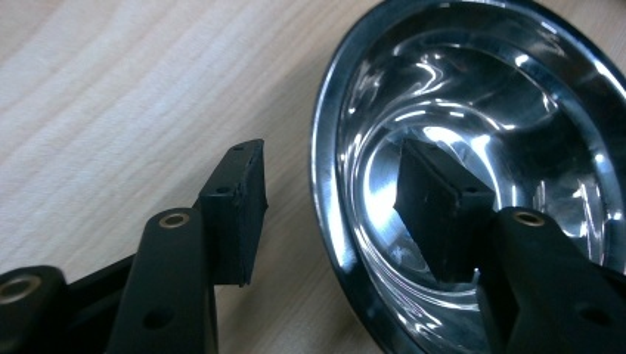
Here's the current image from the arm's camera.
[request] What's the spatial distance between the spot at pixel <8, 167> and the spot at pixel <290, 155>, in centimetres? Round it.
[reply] 10
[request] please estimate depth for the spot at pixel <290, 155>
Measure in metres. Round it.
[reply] 0.13
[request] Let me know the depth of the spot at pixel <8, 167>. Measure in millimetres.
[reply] 105
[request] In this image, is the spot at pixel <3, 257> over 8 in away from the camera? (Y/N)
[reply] N
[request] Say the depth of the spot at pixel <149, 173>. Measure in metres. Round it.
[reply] 0.12
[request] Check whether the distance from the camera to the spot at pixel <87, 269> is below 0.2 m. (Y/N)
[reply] Y
